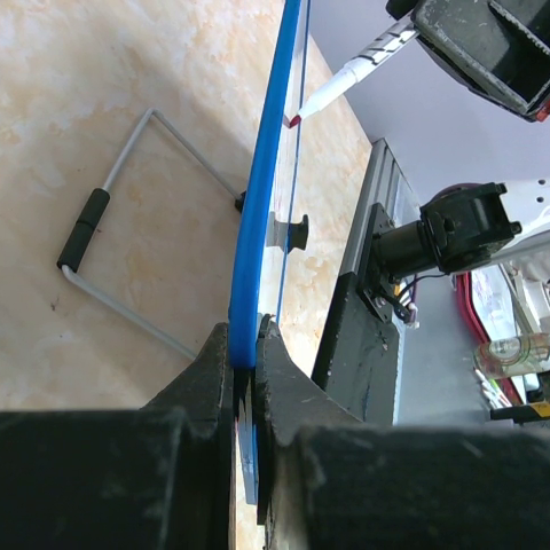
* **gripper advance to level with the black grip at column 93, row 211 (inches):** 4.1
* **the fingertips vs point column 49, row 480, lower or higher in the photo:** higher
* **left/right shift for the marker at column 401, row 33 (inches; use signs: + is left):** -2.6
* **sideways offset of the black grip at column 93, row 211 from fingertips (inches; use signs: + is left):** 3.3
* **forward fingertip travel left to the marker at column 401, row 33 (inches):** 4.8
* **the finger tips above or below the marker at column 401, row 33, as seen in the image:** below
